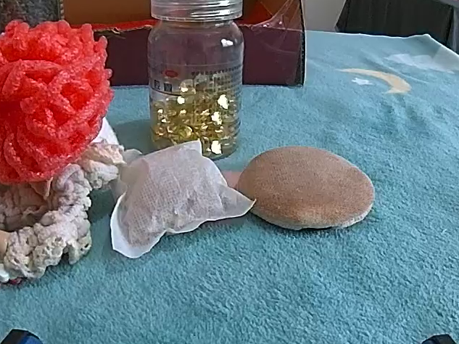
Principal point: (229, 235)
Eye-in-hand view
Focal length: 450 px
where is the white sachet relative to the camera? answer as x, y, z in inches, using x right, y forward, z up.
(-0.8, 6.0, 0.2)
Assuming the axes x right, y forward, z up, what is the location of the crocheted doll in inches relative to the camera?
(-2.9, 5.6, -0.1)
